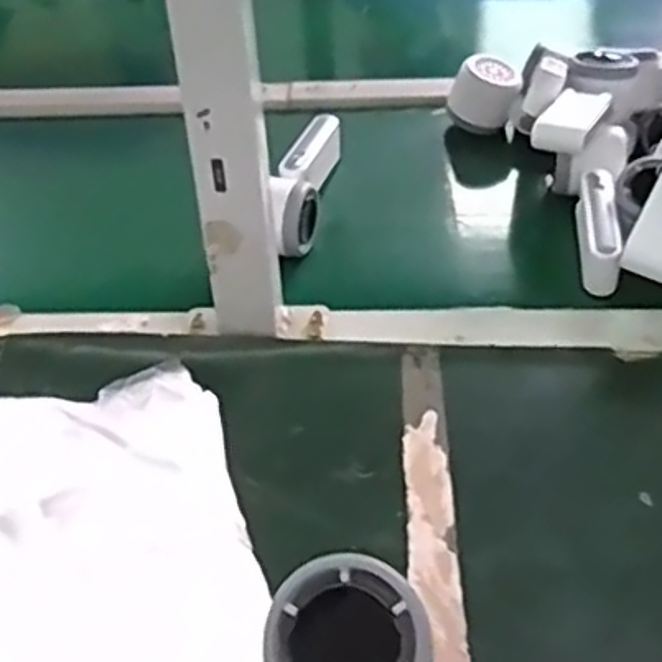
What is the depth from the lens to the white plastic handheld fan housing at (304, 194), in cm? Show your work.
Opposite edges: (327, 113), (282, 256)
Actual size across the view ≈ 12.3 cm
Apparent size = √((327 - 282)² + (256 - 113)²) = 150 px
Focal length ≈ 910 px
Depth = focal length · actual size / apparent size = 910 · 12.3 / 150 = 74.6 cm
